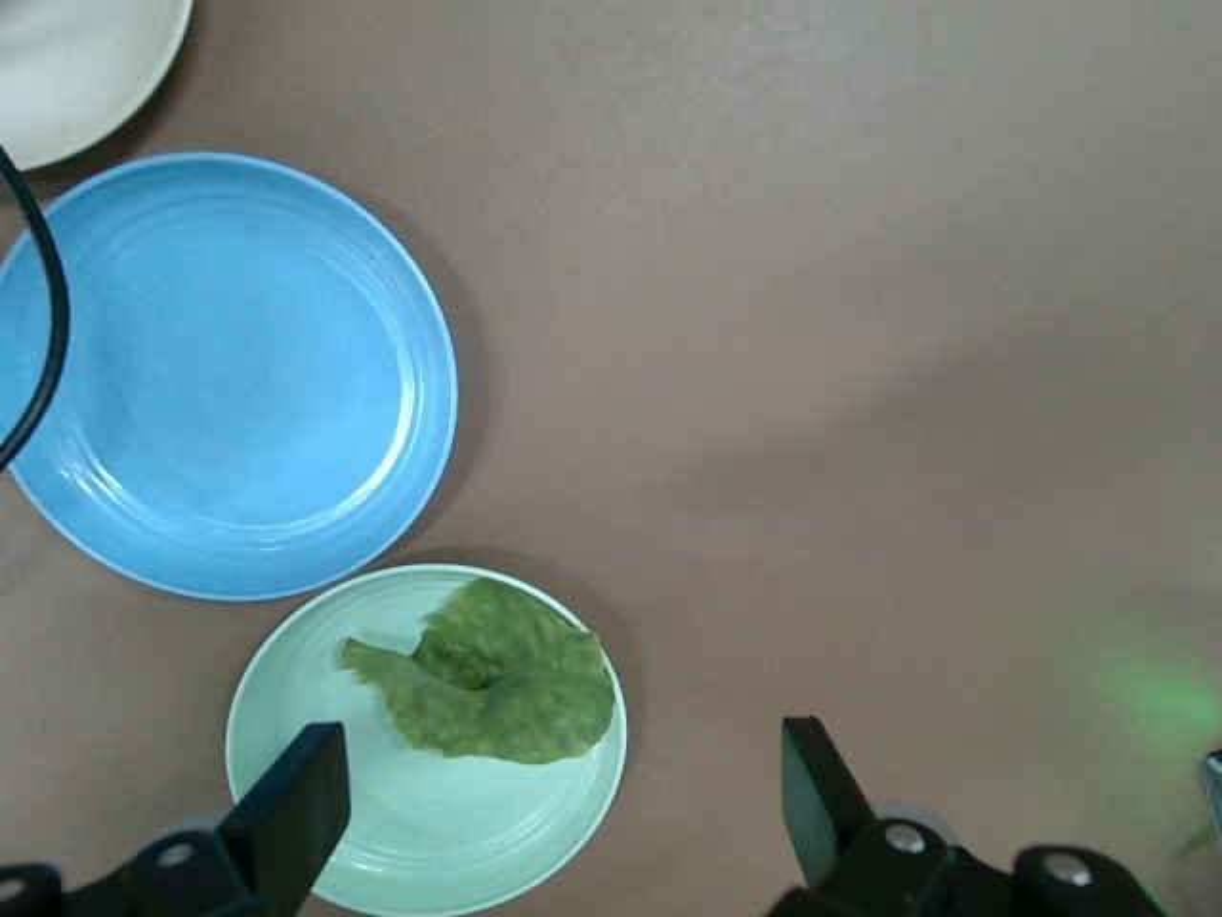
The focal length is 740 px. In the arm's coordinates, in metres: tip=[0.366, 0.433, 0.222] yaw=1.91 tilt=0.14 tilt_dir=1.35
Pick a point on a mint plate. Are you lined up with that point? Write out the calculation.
Mint plate: at (403, 841)
Going straight down, the gripper lands at: (537, 496)
Offset right in the picture ≈ -0.079 m
Offset up in the picture ≈ -0.190 m
Picture right, in the arm's axes = (cos(yaw), sin(yaw)) = (cos(1.91), sin(1.91)) = (-0.333, 0.943)
Picture up, in the arm's axes = (-sin(yaw), cos(yaw)) = (-0.943, -0.333)
Move = offset right × picture right + offset up × picture up = -0.079 × (-0.333, 0.943) + (-0.190) × (-0.943, -0.333) = (0.205, -0.011) m
Goal = tip + move = (0.366, 0.433) + (0.205, -0.011) = (0.571, 0.422) m
Distance to move = √(0.205² + (-0.011)²) = 0.205 m
Lined up (within 0.02 m)? 0.205 ≥ 0.02, so no
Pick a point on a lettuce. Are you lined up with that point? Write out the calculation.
Lettuce: at (501, 692)
Going straight down, the gripper lands at: (537, 496)
Offset right in the picture ≈ -0.023 m
Offset up in the picture ≈ -0.100 m
Picture right, in the arm's axes = (cos(yaw), sin(yaw)) = (cos(1.91), sin(1.91)) = (-0.333, 0.943)
Picture up, in the arm's axes = (-sin(yaw), cos(yaw)) = (-0.943, -0.333)
Move = offset right × picture right + offset up × picture up = -0.023 × (-0.333, 0.943) + (-0.100) × (-0.943, -0.333) = (0.102, 0.012) m
Goal = tip + move = (0.366, 0.433) + (0.102, 0.012) = (0.468, 0.445) m
Distance to move = √(0.102² + 0.012²) = 0.103 m
Lined up (within 0.02 m)? 0.103 ≥ 0.02, so no
